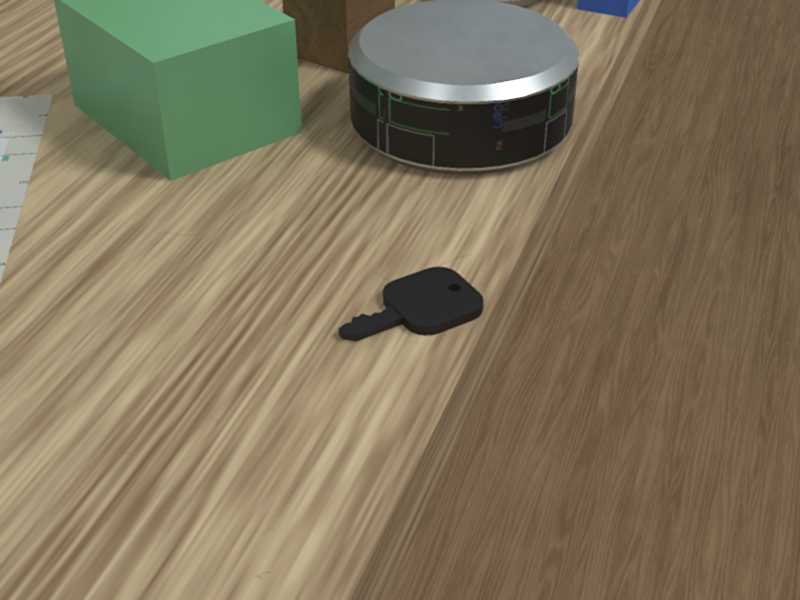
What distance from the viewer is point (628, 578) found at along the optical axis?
1368 mm

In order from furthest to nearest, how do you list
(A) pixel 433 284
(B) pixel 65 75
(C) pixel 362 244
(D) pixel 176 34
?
(B) pixel 65 75
(D) pixel 176 34
(C) pixel 362 244
(A) pixel 433 284

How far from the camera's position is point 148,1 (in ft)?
1.34

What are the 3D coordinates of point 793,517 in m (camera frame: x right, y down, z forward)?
(0.514, 0.284, 1.446)

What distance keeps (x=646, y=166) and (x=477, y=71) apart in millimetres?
1856

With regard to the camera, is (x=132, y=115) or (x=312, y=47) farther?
(x=312, y=47)

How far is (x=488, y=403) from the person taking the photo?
5.329 feet

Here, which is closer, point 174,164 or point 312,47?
point 174,164

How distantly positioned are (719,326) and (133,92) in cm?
151.0

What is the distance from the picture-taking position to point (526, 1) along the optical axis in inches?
20.34

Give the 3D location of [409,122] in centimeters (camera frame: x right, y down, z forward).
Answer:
(0.3, -6.2, 38.6)

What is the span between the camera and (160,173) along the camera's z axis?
15.71 inches

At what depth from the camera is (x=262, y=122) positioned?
0.41m

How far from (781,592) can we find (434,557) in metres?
0.42

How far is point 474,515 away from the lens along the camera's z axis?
1.45 meters

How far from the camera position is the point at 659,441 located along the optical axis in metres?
1.56

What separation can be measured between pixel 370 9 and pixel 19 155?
15.4cm

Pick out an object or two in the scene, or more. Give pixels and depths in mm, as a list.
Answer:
- key [420, 305]: 330 mm
